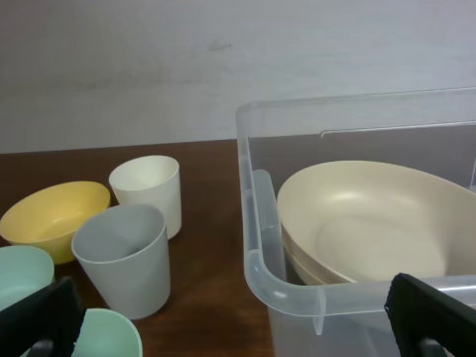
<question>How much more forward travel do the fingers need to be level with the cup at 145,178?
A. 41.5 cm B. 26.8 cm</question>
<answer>B.</answer>
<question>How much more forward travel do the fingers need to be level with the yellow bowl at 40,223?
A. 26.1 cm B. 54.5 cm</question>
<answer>A.</answer>
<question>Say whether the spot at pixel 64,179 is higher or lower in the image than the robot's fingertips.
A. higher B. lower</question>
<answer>A.</answer>
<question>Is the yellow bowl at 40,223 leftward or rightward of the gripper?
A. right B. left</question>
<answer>B.</answer>
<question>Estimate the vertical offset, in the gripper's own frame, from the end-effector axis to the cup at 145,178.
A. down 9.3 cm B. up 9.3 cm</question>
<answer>A.</answer>
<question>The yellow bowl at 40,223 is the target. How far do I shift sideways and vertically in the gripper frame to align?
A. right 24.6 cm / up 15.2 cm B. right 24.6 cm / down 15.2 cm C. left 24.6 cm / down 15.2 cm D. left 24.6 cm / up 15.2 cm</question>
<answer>C.</answer>
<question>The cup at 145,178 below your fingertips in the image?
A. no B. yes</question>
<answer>A.</answer>
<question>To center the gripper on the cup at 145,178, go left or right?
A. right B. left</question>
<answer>B.</answer>
